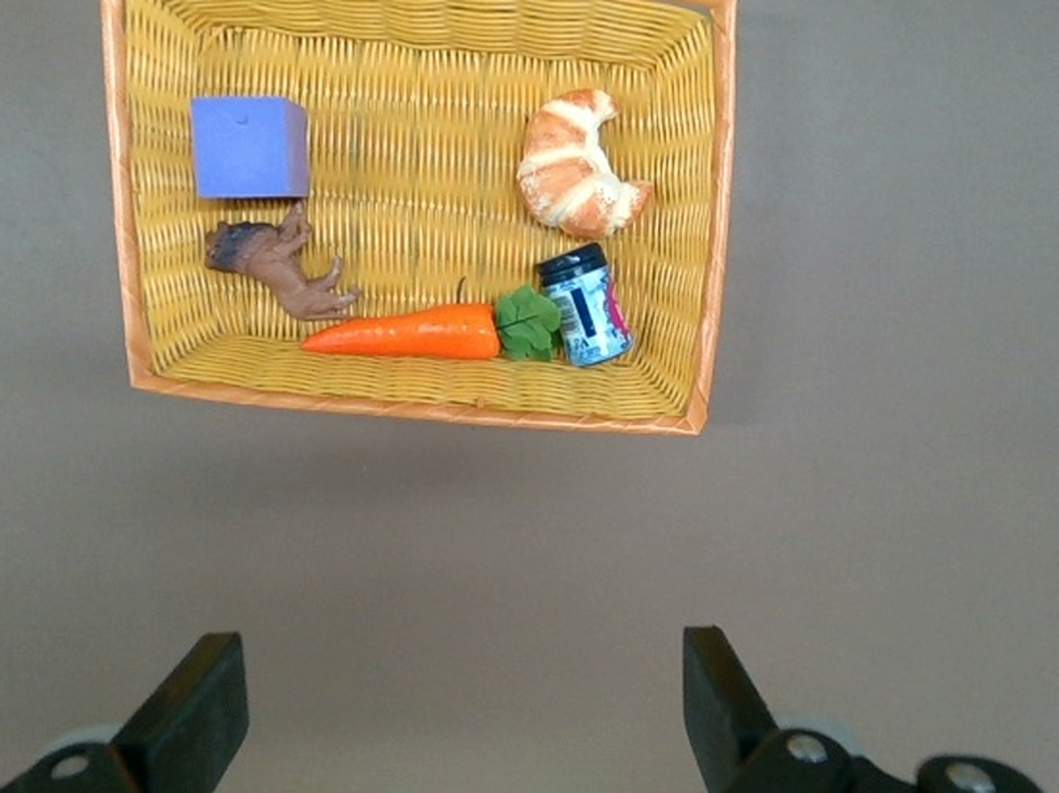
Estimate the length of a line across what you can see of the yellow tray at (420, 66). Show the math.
Physical size ≈ 39.6 cm
Edges: (112, 170), (729, 209)
Apparent size = √((729 − 112)² + (209 − 170)²) = 618 px
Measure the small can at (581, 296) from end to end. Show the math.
Physical size ≈ 7.8 cm
Edges: (567, 253), (603, 361)
Apparent size = √((603 − 567)² + (361 − 253)²) = 114 px
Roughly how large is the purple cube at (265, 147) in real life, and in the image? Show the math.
Physical size ≈ 7.0 cm
Edges: (193, 147), (305, 147)
Apparent size = 305 − 193 = 112 px
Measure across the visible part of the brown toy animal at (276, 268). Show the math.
Physical size ≈ 7.9 cm
Edges: (246, 224), (312, 319)
Apparent size = √((312 − 246)² + (319 − 224)²) = 116 px
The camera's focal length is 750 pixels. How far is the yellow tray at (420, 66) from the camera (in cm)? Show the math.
Depth = focal length × physical size ÷ apparent size = 750 × 39.6 ÷ 618 = 48.1 cm
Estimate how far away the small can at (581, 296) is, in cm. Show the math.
Depth = focal length × physical size ÷ apparent size = 750 × 7.8 ÷ 114 = 51.3 cm
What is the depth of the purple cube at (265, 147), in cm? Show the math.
Depth = focal length × physical size ÷ apparent size = 750 × 7.0 ÷ 112 = 46.9 cm
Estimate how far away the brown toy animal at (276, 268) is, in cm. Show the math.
Depth = focal length × physical size ÷ apparent size = 750 × 7.9 ÷ 116 = 51.1 cm
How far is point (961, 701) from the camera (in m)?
0.61
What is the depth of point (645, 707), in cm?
61.3
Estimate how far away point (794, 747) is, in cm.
10.4
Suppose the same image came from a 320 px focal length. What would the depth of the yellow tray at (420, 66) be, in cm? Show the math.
Depth = focal length × physical size ÷ apparent size = 320 × 39.6 ÷ 618 = 20.5 cm
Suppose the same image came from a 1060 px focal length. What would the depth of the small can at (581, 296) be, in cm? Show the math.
Depth = focal length × physical size ÷ apparent size = 1060 × 7.8 ÷ 114 = 72.5 cm
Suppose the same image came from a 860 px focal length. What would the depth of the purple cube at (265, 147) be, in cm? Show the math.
Depth = focal length × physical size ÷ apparent size = 860 × 7.0 ÷ 112 = 53.8 cm
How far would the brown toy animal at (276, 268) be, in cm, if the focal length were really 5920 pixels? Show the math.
Depth = focal length × physical size ÷ apparent size = 5920 × 7.9 ÷ 116 = 403.2 cm
